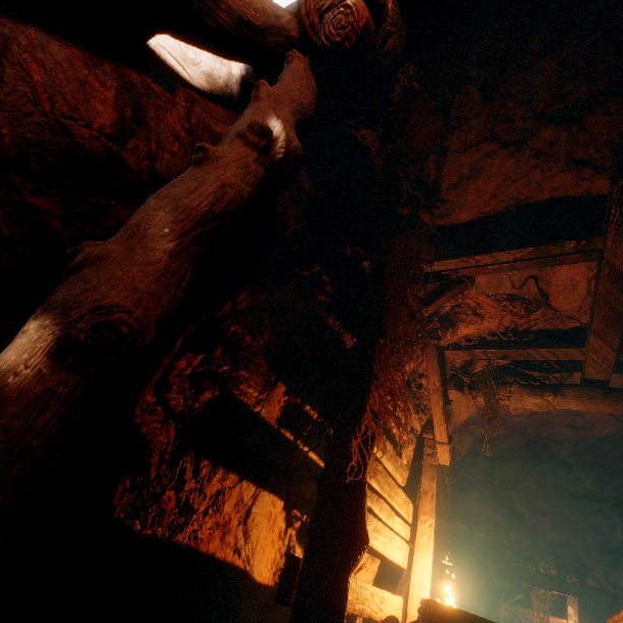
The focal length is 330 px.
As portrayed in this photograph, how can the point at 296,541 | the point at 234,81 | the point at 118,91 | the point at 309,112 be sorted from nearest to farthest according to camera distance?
the point at 118,91 → the point at 309,112 → the point at 234,81 → the point at 296,541

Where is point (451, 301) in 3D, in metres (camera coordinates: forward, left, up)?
(4.40, -1.87, 0.14)

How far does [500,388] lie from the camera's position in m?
4.95

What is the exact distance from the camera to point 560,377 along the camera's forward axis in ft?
17.6

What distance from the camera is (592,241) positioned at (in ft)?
10.3

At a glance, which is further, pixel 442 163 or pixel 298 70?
pixel 442 163

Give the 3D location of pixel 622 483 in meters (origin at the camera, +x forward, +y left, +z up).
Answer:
(7.74, -7.31, -4.04)

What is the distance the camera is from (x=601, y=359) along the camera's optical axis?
13.7 feet

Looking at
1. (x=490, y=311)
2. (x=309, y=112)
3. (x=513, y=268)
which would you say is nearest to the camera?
(x=309, y=112)

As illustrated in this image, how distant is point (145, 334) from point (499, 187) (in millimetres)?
3573

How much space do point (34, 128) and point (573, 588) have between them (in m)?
14.3

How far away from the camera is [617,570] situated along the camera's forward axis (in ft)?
30.1

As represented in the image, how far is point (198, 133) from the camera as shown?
1967 millimetres

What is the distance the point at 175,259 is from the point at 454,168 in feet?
9.92

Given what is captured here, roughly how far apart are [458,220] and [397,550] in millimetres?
3833

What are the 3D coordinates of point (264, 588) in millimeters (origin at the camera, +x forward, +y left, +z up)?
(2805, 408, -2389)

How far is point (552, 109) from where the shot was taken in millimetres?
2709

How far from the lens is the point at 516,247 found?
3.42 m

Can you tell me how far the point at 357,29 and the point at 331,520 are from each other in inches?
129

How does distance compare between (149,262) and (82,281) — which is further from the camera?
(149,262)

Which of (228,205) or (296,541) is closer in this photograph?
(228,205)

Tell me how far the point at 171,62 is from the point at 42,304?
6.22ft

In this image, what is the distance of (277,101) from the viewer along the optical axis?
2.11m
